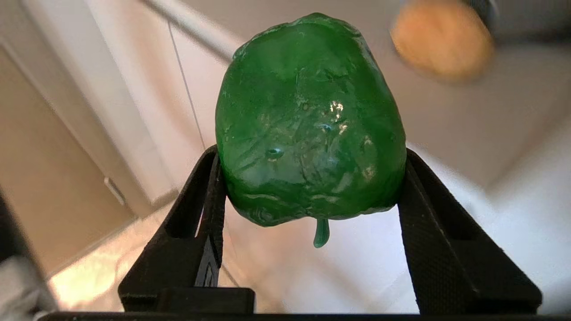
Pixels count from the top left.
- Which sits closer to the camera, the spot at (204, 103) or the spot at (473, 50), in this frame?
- The closer one is the spot at (473, 50).
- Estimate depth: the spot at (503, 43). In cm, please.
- Roughly 28.2 cm from the viewpoint.
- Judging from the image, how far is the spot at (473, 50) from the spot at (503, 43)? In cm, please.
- Estimated: 5.1 cm.
